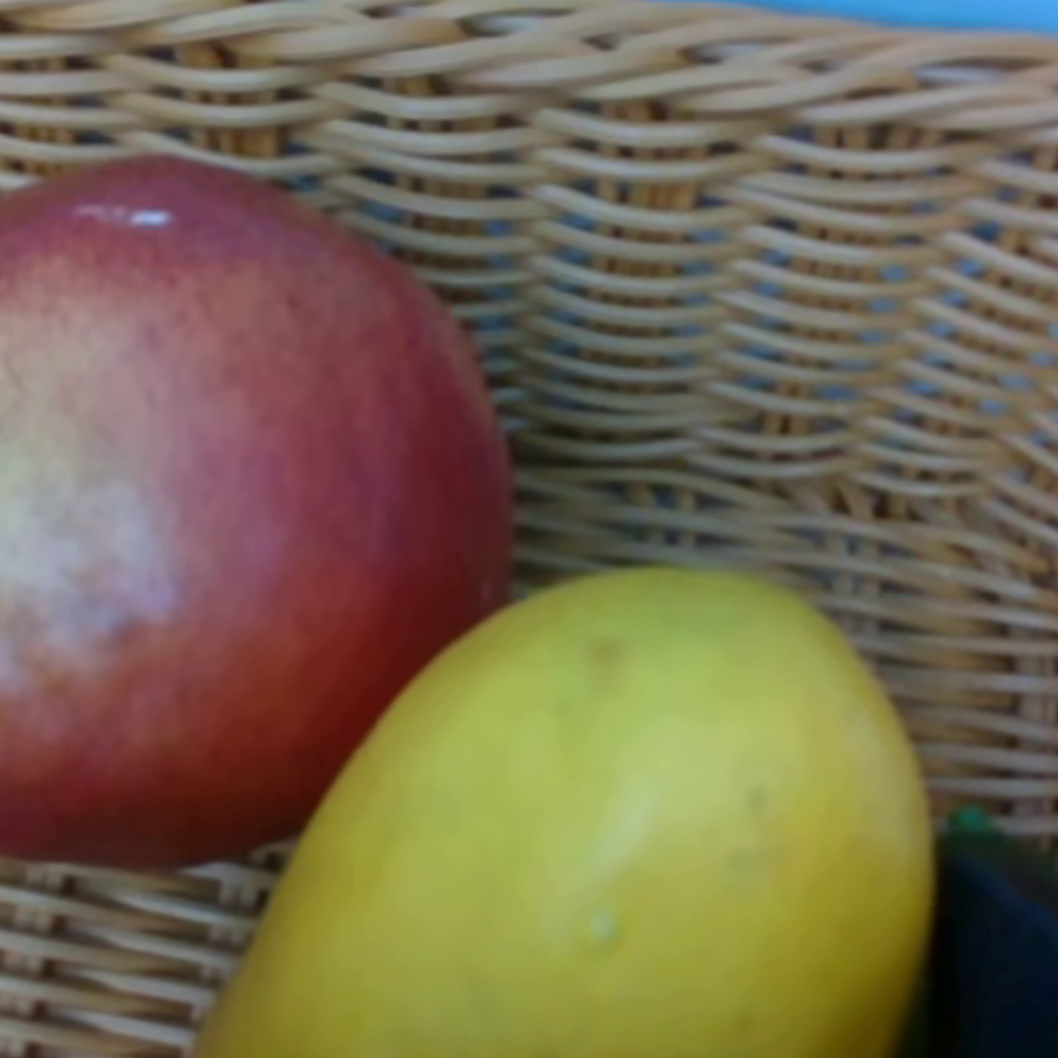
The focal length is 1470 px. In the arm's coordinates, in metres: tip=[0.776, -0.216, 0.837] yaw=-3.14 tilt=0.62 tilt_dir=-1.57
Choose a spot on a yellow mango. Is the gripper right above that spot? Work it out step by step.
Yellow mango: pixel (596, 870)
Where the gripper would land: (415, 927)
Error right in the picture ≈ 0.011 m
Error up in the picture ≈ 0.004 m
Picture right, in the arm's axes = (cos(yaw), sin(yaw)) = (cos(-3.14), sin(-3.14)) = (-1.000, -0.002)
Picture up, in the arm's axes = (-sin(yaw), cos(yaw)) = (0.002, -1.000)
Move = error right × picture right + error up × picture up = 0.011 × (-1.000, -0.002) + 0.004 × (0.002, -1.000) = (-0.011, -0.004) m
Goal = tip + move = (0.776, -0.216) + (-0.011, -0.004) = (0.765, -0.220) m
Length of the move = √((-0.011)² + (-0.004)²) = 0.012 m
Lined up (within 0.02 m)? 0.012 < 0.02, so yes
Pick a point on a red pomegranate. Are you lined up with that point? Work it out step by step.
Red pomegranate: pixel (124, 507)
Where the gripper would land: (415, 927)
Error right in the picture ≈ -0.026 m
Error up in the picture ≈ 0.036 m
Picture right, in the arm's axes = (cos(yaw), sin(yaw)) = (cos(-3.14), sin(-3.14)) = (-1.000, -0.002)
Picture up, in the arm's axes = (-sin(yaw), cos(yaw)) = (0.002, -1.000)
Move = error right × picture right + error up × picture up = -0.026 × (-1.000, -0.002) + 0.036 × (0.002, -1.000) = (0.026, -0.036) m
Goal = tip + move = (0.776, -0.216) + (0.026, -0.036) = (0.802, -0.252) m
Length of the move = √(0.026² + (-0.036)²) = 0.044 m
Lined up (within 0.02 m)? 0.044 ≥ 0.02, so no
